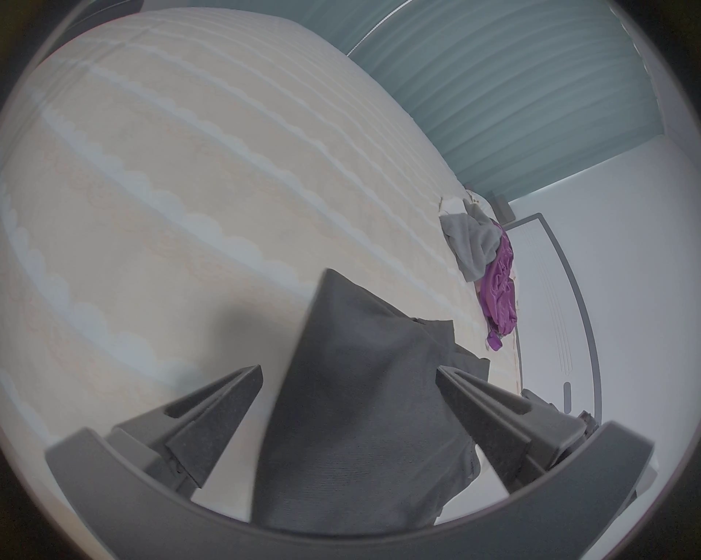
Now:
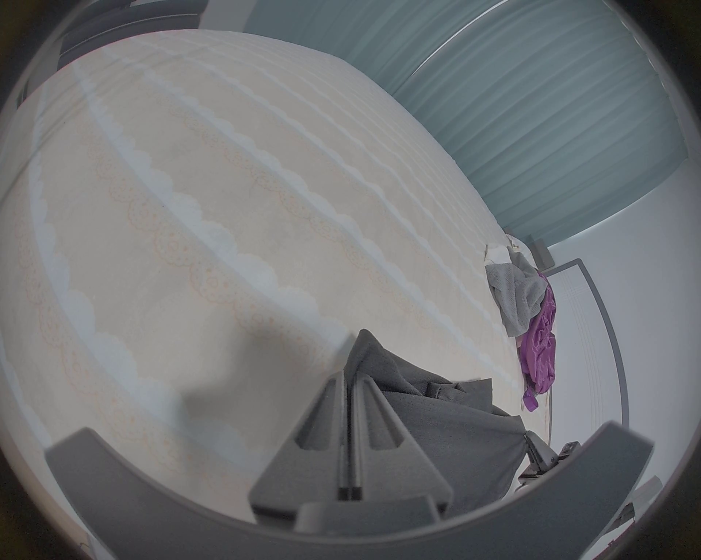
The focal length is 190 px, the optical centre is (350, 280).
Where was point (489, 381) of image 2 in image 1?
[449, 322]
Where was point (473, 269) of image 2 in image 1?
[425, 219]
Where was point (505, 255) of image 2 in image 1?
[459, 205]
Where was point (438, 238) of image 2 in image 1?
[386, 189]
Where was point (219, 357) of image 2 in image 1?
[177, 304]
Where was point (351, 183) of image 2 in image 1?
[292, 140]
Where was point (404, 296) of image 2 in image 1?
[349, 240]
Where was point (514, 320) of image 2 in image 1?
[470, 265]
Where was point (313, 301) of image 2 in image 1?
[257, 247]
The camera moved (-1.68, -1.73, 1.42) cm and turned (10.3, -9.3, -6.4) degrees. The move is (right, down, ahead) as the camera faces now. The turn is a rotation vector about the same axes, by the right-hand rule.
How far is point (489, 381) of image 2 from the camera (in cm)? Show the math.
Match in image 1: (449, 322)
Lens distortion: too large to triangulate
Depth ≈ 18.8 cm
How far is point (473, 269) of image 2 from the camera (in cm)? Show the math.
Match in image 1: (425, 219)
Lens distortion: too large to triangulate
Depth ≈ 29.3 cm
